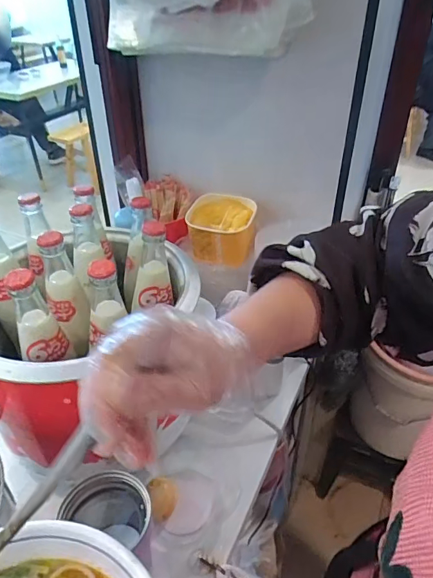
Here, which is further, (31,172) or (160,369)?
(31,172)

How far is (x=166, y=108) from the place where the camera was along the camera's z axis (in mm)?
761

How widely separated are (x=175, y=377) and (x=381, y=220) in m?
0.25

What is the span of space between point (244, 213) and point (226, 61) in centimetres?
28.3

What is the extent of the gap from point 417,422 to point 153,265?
2.602 feet

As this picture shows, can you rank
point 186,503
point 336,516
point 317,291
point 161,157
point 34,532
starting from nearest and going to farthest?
point 34,532 → point 317,291 → point 186,503 → point 161,157 → point 336,516

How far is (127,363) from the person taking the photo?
264mm

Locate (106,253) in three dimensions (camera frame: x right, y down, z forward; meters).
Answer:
(-0.150, -0.049, 0.600)

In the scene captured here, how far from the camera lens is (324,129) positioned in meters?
0.93

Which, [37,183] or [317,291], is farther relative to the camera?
[37,183]

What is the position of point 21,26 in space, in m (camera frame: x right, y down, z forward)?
(-0.959, -1.293, 2.172)

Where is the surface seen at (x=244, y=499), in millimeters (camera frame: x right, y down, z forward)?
(36, 277, 581)

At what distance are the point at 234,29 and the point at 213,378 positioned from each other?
1.303ft

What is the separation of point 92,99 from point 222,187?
44.2 centimetres

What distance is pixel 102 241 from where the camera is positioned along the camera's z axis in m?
0.61

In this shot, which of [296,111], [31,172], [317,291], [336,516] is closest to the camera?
[317,291]

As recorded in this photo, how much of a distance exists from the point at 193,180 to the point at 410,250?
789 millimetres

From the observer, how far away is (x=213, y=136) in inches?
34.36

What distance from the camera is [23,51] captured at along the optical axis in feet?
7.71

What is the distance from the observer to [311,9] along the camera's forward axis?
0.48 meters

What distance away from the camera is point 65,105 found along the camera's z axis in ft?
7.18

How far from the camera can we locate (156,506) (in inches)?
21.24
